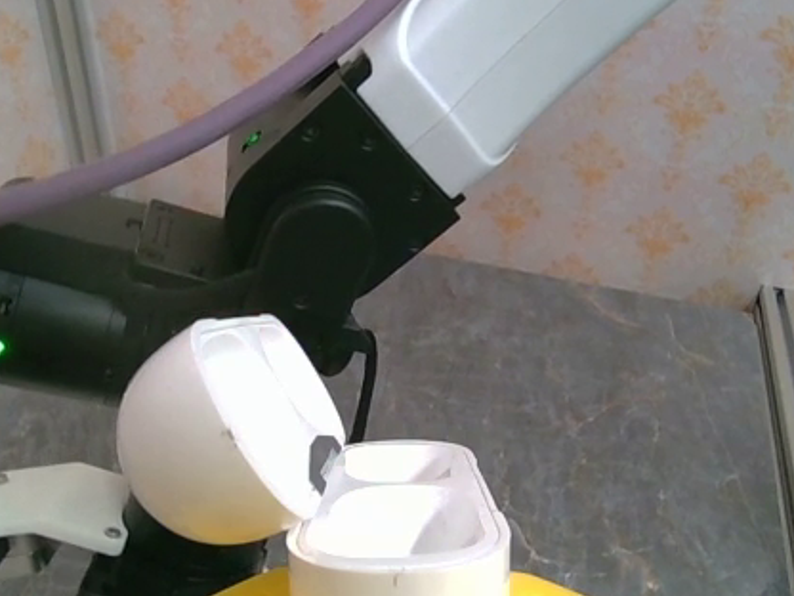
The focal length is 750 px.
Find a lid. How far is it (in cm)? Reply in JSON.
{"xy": [231, 426], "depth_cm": 6.2}
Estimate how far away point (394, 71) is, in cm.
21.2
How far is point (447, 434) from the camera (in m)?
0.51
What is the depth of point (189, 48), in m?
0.76
